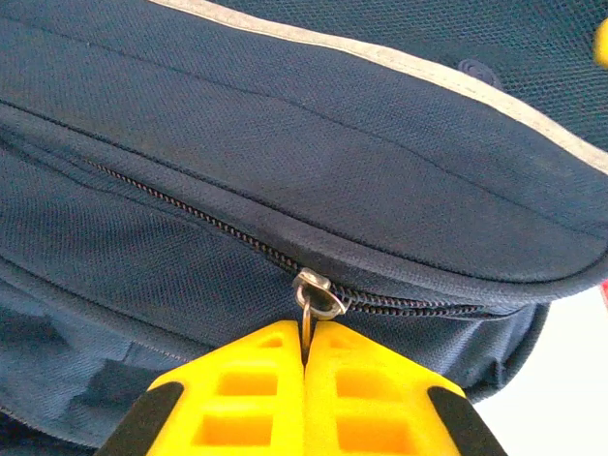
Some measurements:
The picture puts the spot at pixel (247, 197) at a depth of 9.6 cm.
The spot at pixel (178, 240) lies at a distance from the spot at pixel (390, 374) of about 6.8 cm.
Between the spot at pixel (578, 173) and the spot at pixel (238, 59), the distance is 9.5 cm.
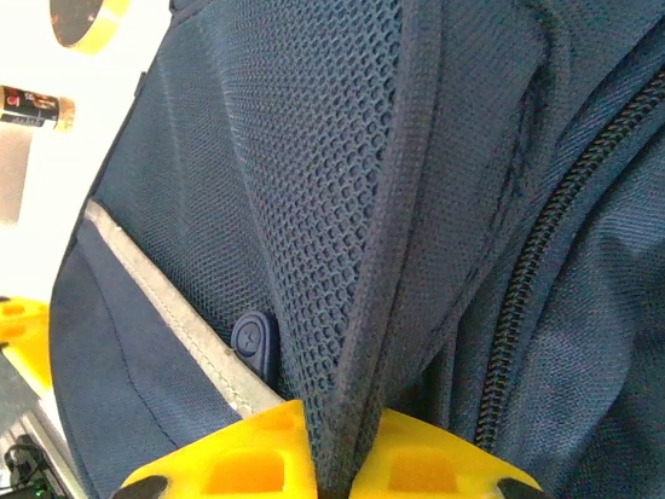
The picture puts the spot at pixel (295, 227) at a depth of 8.4 cm.
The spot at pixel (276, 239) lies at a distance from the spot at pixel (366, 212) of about 2.0 cm.
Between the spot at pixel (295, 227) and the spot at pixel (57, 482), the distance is 55.9 cm.
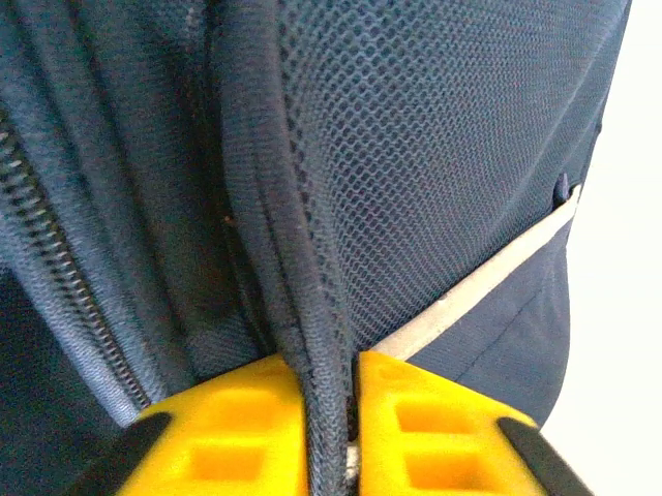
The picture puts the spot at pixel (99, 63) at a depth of 5.8 cm.
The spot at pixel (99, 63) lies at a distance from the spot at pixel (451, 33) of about 6.8 cm.
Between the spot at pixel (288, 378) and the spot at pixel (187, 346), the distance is 2.1 cm.
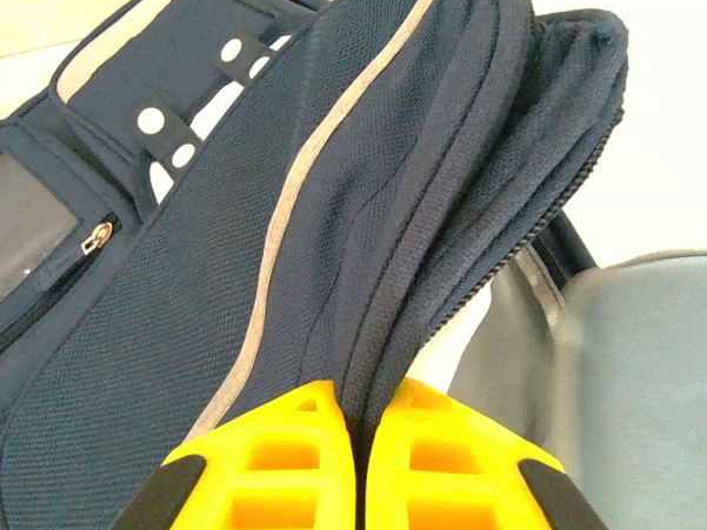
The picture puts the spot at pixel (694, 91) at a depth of 38.3 cm.
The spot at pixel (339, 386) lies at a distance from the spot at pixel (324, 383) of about 0.8 cm.
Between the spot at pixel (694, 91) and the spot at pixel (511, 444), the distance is 44.8 cm.
